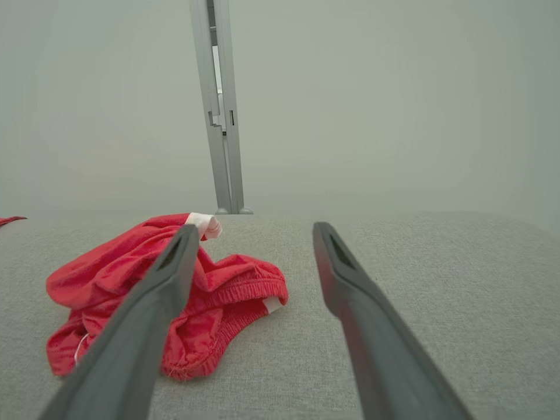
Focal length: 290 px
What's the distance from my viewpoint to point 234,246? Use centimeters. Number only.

37.8

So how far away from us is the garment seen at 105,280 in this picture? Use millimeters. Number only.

197

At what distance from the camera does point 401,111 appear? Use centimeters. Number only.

67.8

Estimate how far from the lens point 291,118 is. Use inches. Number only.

27.1

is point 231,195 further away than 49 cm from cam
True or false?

true

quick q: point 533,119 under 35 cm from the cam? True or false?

false

